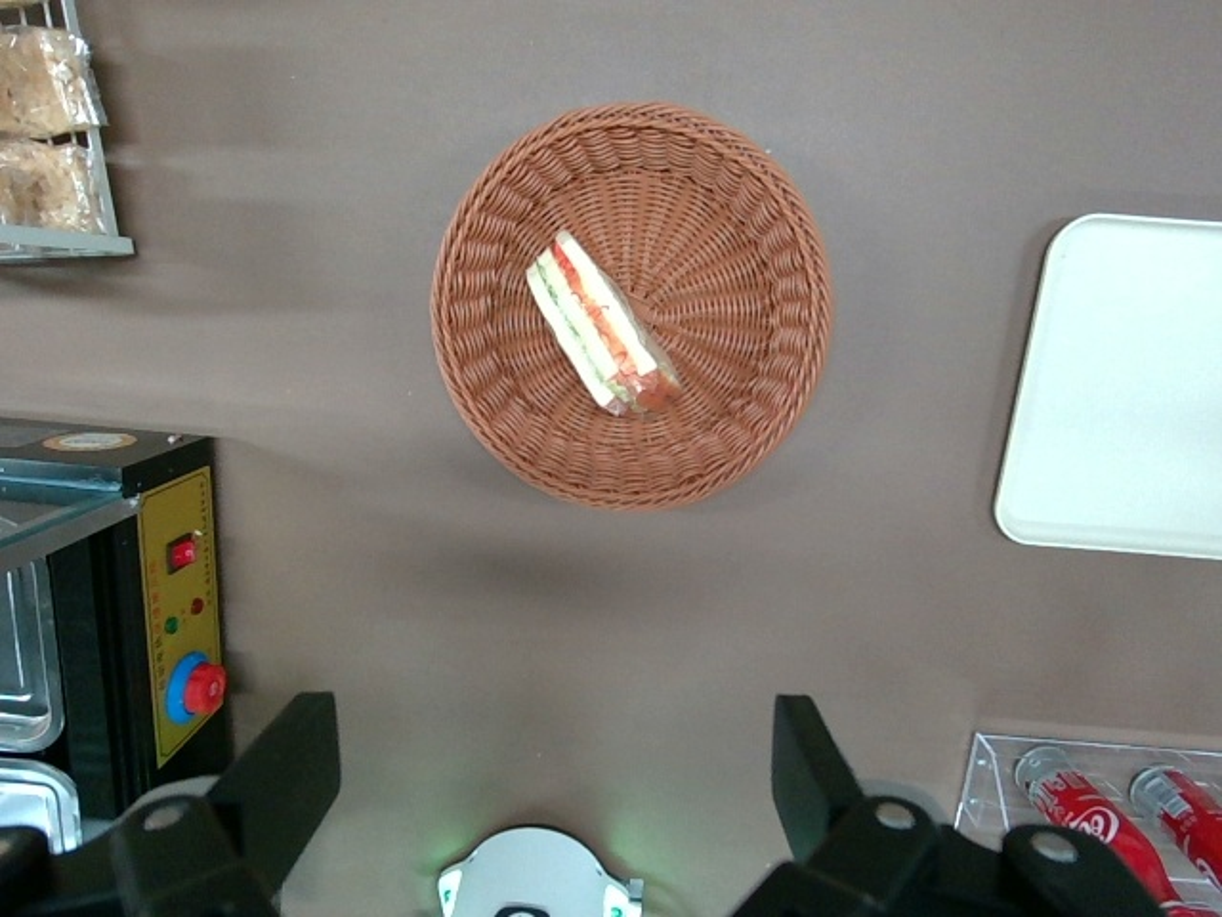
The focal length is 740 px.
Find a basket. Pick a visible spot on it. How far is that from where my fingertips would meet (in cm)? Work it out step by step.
Where the fingertips would meet: at (561, 705), depth ≈ 16.3 cm
Basket: at (499, 383), depth ≈ 59.3 cm
Ahead = object depth − fingertip depth = 59.3 − 16.3 = 43.0 cm
Right of the fingertips ≈ -8.1 cm
Down from the fingertips ≈ -12.1 cm
Total distance = √(ahead² + right² + down²) = √(43.0² + (-8.1)² + (-12.1)²) = 45.4 cm
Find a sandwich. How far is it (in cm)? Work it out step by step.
Location: (596, 321)
Edge pixels: (565, 353), (628, 307)
Apparent span = √((628 − 565)² + (353 − 307)²) = 78 px
Actual span ≈ 5.3 cm
Depth = focal length × actual span / apparent span = 740 × 5.3 / 78 = 50.3 cm
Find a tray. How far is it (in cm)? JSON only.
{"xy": [1127, 383], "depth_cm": 58.8}
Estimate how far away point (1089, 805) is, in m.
0.591
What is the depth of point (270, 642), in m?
0.683
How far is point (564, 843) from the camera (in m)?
0.692
